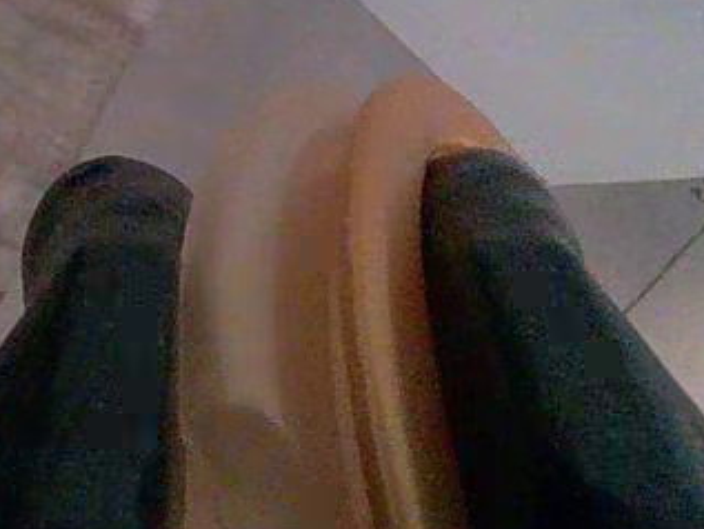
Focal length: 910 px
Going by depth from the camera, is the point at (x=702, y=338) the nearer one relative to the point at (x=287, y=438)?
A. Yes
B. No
B. No
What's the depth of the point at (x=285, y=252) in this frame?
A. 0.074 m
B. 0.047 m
A. 0.074 m
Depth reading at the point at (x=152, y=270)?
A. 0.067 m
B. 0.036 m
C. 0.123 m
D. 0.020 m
A. 0.067 m
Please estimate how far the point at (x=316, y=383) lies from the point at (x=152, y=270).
0.015 m
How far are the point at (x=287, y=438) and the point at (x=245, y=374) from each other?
0.006 m
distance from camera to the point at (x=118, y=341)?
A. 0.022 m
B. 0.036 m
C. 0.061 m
C. 0.061 m
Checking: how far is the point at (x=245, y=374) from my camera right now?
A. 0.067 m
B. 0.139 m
A. 0.067 m
